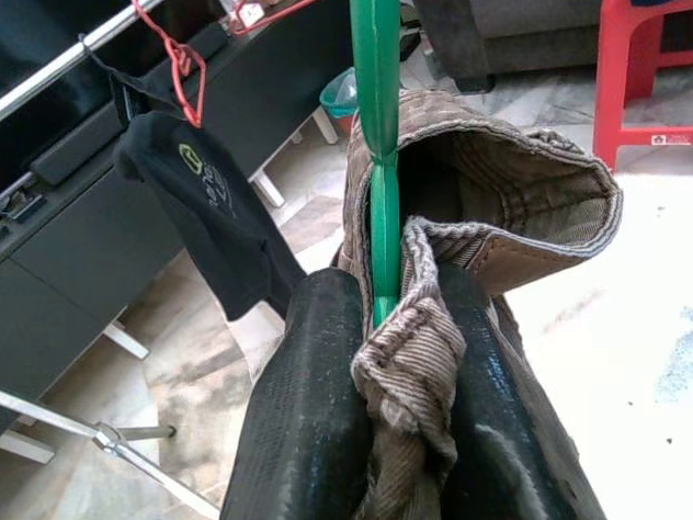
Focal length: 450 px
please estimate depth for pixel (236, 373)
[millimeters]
1191

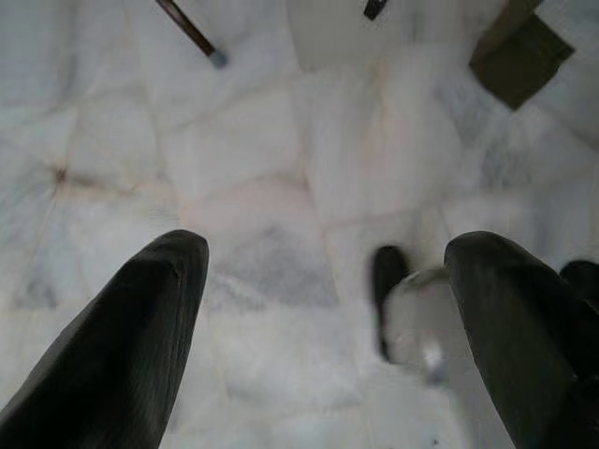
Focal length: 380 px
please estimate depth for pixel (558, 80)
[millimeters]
587

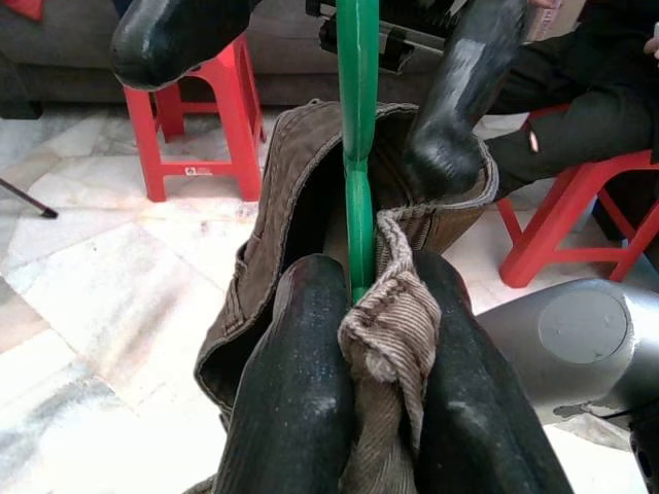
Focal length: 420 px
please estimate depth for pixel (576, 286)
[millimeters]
275

